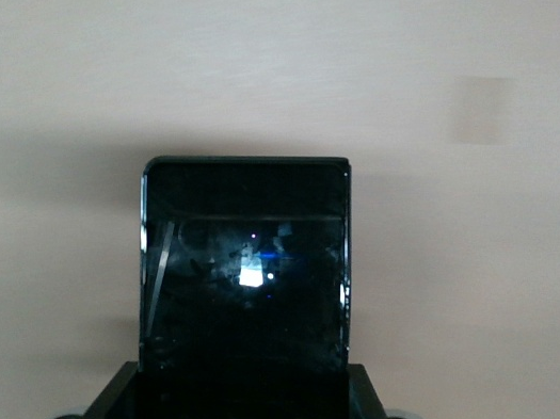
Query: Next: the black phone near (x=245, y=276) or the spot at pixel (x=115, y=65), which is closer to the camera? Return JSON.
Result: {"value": "black phone near (x=245, y=276)"}
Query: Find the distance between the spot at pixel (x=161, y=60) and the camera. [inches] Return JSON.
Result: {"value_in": 6.7}
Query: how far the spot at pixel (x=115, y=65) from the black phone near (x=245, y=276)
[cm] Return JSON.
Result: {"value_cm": 10.5}
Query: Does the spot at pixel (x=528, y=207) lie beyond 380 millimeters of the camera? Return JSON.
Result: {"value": false}
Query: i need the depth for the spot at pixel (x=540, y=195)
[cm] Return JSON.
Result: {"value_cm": 20.1}
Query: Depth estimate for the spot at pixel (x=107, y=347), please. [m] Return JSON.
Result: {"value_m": 0.195}
